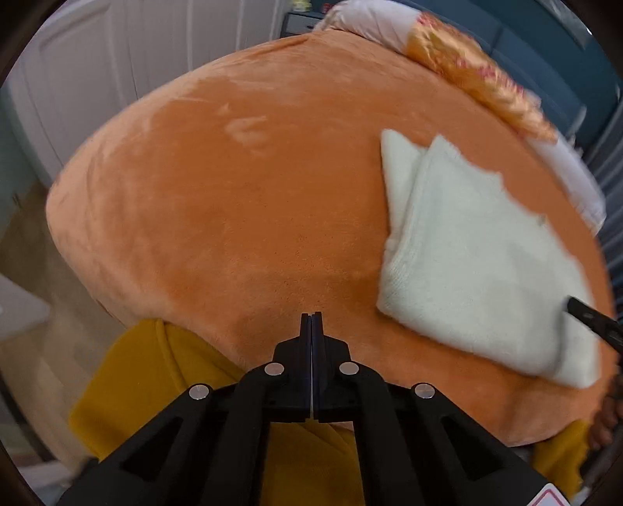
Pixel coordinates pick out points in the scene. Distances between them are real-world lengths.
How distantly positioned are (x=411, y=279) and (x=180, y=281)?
0.147 metres

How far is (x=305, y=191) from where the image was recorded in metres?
0.189

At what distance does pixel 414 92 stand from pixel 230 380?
59.7 cm

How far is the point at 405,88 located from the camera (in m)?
0.403

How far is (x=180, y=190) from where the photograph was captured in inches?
6.40

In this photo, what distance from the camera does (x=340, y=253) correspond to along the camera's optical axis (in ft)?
0.562

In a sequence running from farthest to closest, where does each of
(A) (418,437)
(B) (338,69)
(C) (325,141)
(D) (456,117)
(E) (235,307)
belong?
(D) (456,117) → (B) (338,69) → (C) (325,141) → (E) (235,307) → (A) (418,437)

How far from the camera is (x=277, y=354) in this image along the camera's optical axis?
0.089 meters

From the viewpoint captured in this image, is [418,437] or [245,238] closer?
[418,437]

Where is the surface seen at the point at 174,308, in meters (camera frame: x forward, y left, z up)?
(0.128, 0.084, -0.029)

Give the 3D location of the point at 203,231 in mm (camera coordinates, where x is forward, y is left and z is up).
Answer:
(153, 76, 21)

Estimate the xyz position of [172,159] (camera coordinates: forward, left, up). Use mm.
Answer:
(174, 125, 91)

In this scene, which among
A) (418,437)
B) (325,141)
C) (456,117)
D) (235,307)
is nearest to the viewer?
(418,437)

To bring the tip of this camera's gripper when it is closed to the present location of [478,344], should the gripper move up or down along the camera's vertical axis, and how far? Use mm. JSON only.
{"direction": "down", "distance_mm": 29}

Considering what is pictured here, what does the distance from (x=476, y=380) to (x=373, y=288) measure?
12.9 cm

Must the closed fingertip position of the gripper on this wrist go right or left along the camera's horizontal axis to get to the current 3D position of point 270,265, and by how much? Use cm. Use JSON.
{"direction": "left", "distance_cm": 2.7}

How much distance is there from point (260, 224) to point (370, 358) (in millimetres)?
118

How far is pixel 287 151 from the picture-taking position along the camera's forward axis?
0.679 feet

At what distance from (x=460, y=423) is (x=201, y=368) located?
4.62 inches

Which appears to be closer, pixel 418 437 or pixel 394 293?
pixel 418 437

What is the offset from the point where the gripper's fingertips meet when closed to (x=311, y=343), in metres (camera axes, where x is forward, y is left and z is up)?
(-0.036, 0.000, 0.002)

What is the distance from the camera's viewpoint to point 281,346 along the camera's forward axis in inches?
3.69

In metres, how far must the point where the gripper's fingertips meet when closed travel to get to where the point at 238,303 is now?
0.047

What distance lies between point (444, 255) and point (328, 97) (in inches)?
10.51

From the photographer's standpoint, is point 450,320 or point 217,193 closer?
point 450,320

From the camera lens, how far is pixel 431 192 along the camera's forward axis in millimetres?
193

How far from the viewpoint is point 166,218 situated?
0.493 ft
